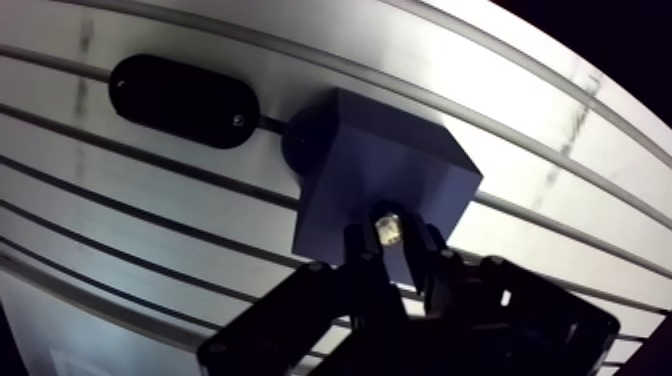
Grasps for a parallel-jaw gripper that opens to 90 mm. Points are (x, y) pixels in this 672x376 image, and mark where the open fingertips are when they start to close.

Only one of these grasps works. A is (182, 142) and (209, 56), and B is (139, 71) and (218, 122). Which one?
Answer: A

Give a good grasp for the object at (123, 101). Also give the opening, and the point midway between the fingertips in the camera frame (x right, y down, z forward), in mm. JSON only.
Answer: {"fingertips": [[168, 140], [189, 48]], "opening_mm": 64, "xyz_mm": [-91, -61, 226]}

